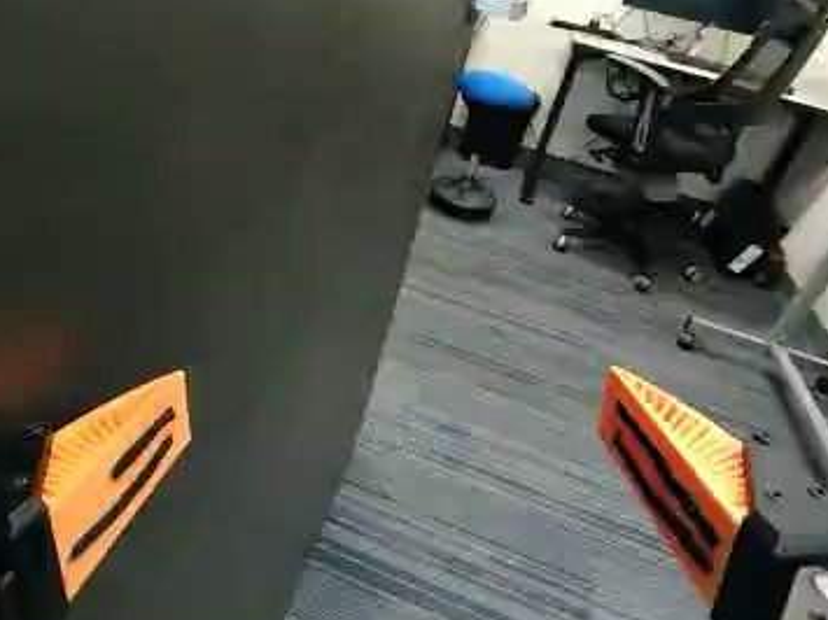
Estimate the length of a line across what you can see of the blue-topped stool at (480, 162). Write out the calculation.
Actual span ≈ 61.0 cm
Opposite edges: (466, 217), (503, 73)
Span in the image = sqrt((503 - 466)^2 + (217 - 73)^2) = 149 px
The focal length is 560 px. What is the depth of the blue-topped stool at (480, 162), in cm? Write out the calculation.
Depth = focal length * actual span / span in the image = 560 * 61.0 / 149 = 229.3 cm
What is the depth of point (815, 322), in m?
2.129
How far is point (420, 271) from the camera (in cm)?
202.0
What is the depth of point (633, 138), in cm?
216.1
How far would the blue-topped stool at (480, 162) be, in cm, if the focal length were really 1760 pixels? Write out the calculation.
Depth = focal length * actual span / span in the image = 1760 * 61.0 / 149 = 720.5 cm
